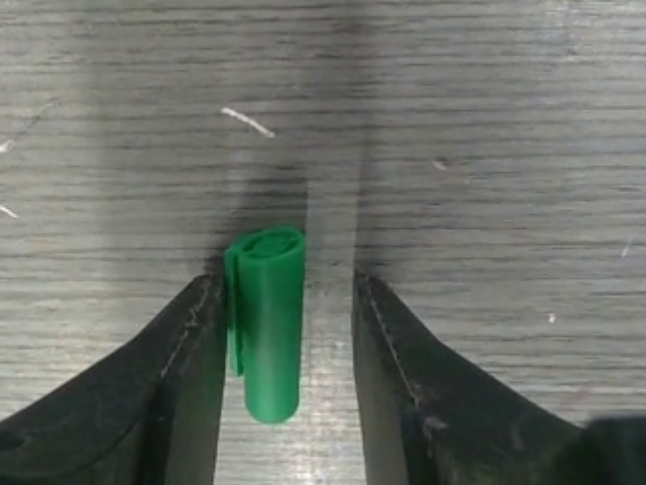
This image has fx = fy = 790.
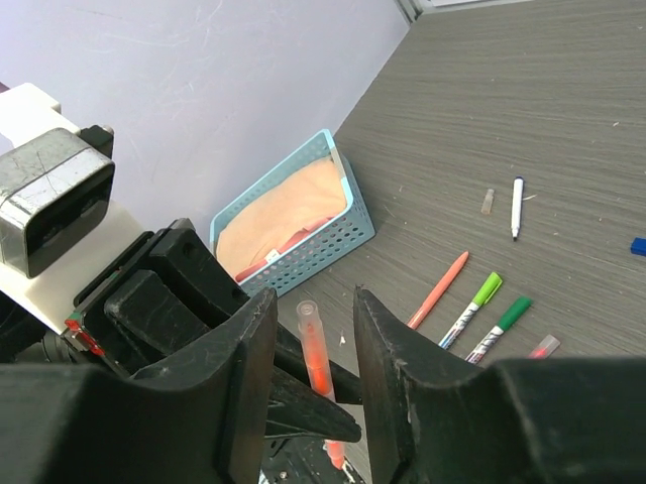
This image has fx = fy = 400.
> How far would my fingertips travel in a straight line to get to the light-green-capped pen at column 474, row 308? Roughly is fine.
34 cm
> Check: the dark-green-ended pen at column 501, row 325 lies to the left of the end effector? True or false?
false
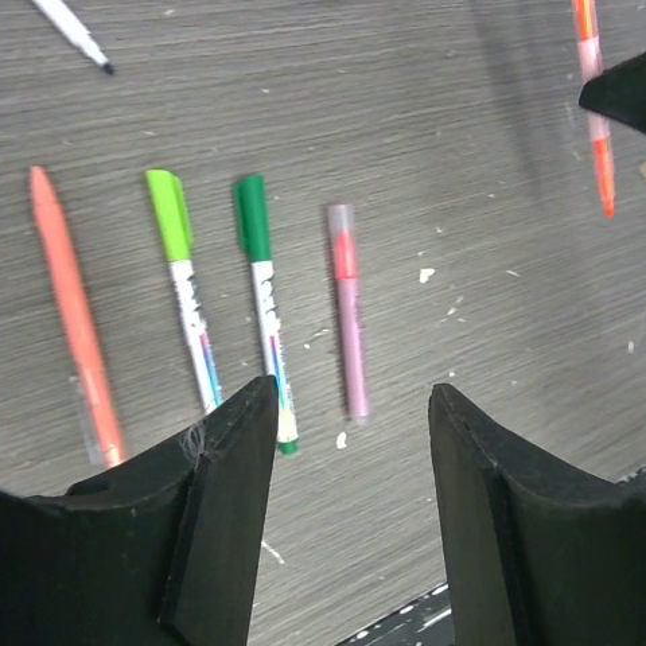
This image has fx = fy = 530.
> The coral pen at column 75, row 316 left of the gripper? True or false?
true
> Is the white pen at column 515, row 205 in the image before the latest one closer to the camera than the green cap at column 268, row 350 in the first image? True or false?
false
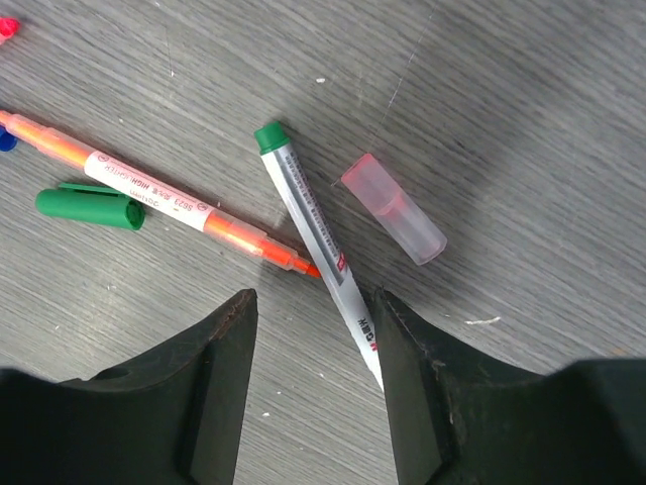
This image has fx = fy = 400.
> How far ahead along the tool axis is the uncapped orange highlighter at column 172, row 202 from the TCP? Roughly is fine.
2 cm
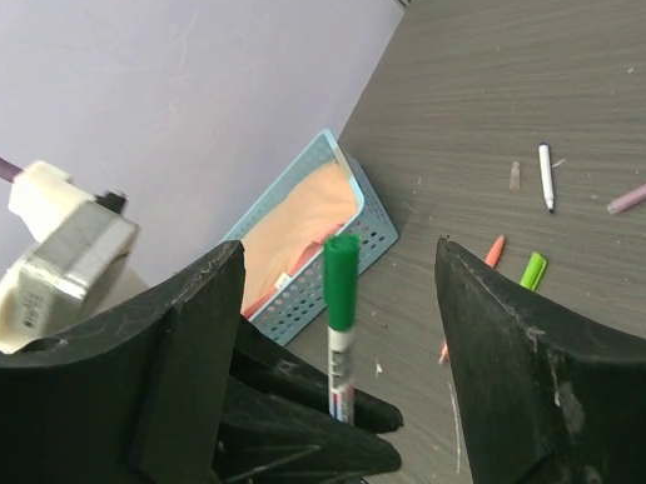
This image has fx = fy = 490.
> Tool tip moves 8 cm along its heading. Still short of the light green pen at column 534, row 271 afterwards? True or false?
true
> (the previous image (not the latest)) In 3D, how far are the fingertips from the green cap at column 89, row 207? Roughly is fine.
9 cm
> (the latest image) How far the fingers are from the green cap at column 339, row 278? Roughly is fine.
2 cm
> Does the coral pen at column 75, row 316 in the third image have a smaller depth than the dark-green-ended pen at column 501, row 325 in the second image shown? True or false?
true
